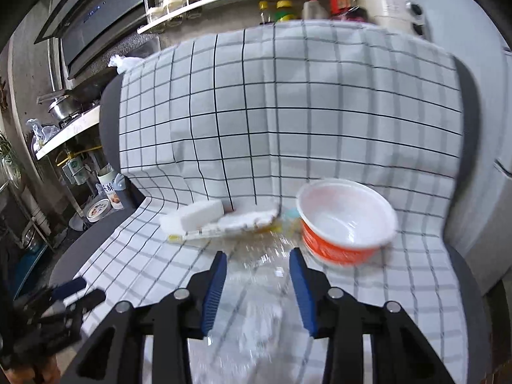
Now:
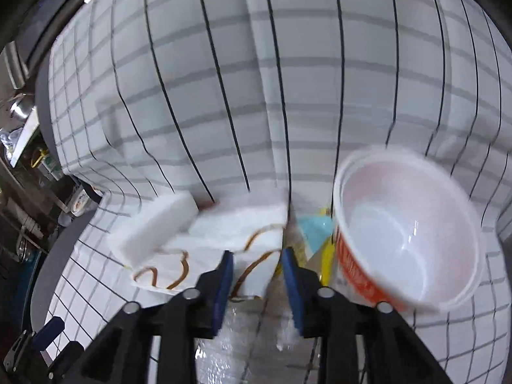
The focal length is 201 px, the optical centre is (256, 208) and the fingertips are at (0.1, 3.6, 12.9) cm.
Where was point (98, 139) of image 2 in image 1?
[165, 154]
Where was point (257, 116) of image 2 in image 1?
[265, 160]
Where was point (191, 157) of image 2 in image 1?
[226, 179]
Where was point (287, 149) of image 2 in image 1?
[280, 180]
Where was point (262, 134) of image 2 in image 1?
[267, 171]
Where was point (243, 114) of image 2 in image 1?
[258, 158]
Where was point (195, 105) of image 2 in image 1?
[234, 148]
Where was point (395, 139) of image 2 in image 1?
[342, 174]
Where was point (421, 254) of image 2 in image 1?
[362, 241]
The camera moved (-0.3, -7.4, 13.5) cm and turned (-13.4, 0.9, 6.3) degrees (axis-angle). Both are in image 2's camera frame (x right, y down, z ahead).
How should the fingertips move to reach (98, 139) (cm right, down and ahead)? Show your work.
Match in image 1: (165, 154)
Lens distortion: too large to triangulate
Depth by eye ≈ 17.1 cm
Right of the camera ≈ -18.7 cm
Down from the camera ≈ -8.2 cm
From the fingertips = (right, down, depth) - fingertips = (-18.7, -8.2, 17.1) - (0.1, 3.6, 12.9) = (-18.8, -11.8, 4.2) cm
Between the fingers? no
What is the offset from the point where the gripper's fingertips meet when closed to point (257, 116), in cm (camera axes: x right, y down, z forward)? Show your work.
Match in image 1: (265, 160)
Lens distortion: too large to triangulate
Depth by eye ≈ 15.6 cm
Right of the camera ≈ 0.1 cm
Down from the camera ≈ -7.7 cm
From the fingertips = (right, down, depth) - fingertips = (0.1, -7.7, 15.6) - (0.1, 3.6, 12.9) = (0.0, -11.3, 2.7) cm
Between the fingers? no
